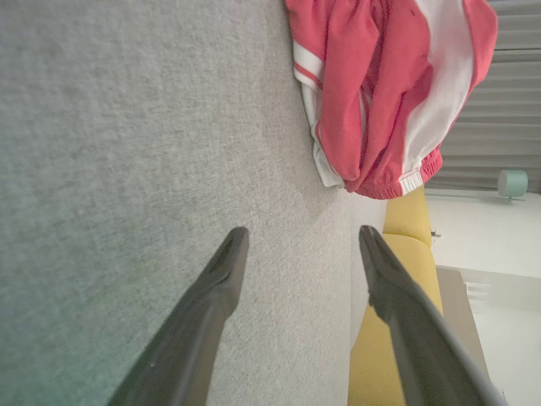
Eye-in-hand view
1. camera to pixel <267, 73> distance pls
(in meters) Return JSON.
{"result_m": 0.152}
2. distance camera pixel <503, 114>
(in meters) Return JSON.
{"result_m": 2.834}
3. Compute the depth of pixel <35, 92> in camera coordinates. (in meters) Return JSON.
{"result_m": 0.071}
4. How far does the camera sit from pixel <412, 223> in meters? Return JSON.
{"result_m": 1.774}
